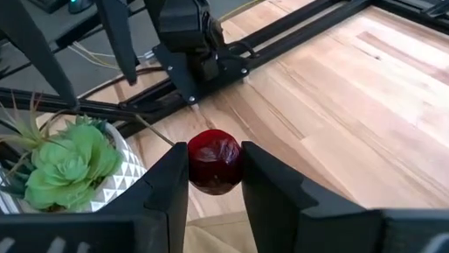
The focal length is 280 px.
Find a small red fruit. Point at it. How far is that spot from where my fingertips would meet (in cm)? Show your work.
Where the fingertips would meet: pixel (218, 154), depth: about 10.9 cm
Small red fruit: pixel (213, 147), depth: about 10.0 cm
Forward = object depth - fingertip depth = 10.0 - 10.9 = -0.9 cm
Right of the fingertips: about -0.3 cm
Down from the fingertips: about -0.4 cm
Straight-line distance = sqrt(forward^2 + right^2 + down^2) = sqrt((-0.9)^2 + (-0.3)^2 + (-0.4)^2) = 1.0 cm
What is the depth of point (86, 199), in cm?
28.4
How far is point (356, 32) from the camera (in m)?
0.528
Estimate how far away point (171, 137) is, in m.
0.477
